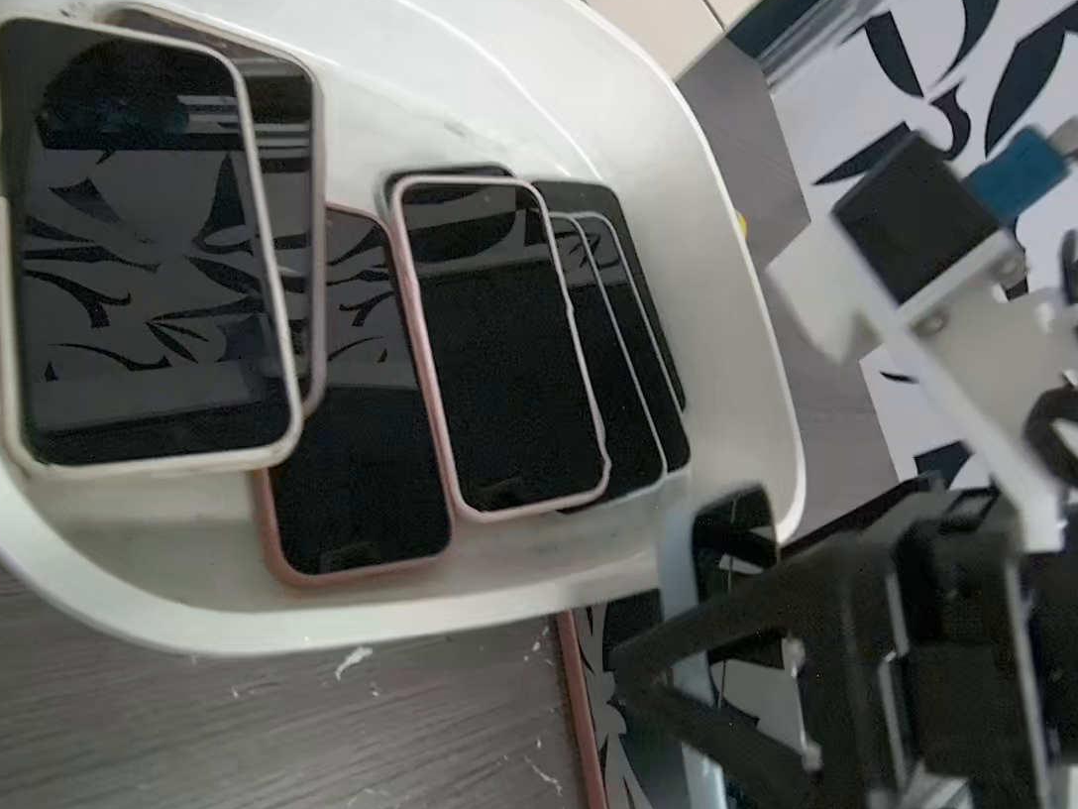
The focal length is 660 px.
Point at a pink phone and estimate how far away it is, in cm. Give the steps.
Location: (483, 285)
Edges: (458, 176), (537, 513)
Span in pixels = √((537 - 458)² + (513 - 176)²) = 346 px
Physical span ≈ 15.5 cm
Distance = focal length × physical span / span in pixels = 660 × 15.5 / 346 = 29.6 cm
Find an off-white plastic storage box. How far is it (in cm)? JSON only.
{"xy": [470, 65], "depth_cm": 35.7}
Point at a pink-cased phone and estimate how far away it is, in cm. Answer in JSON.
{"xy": [410, 181], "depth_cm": 29.7}
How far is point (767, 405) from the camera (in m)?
0.35
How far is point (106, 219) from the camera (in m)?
0.20
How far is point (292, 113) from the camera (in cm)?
25.9
